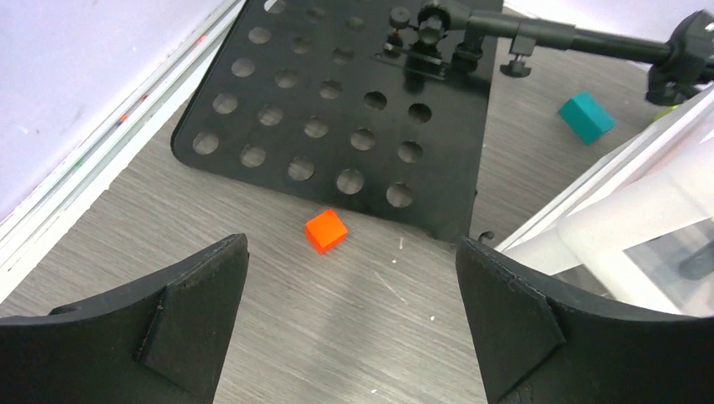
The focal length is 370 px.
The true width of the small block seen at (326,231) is 2.9 centimeters.
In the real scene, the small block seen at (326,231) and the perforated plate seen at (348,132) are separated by 9.4 centimeters, point to point.
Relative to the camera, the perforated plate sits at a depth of 32.4 centimeters.
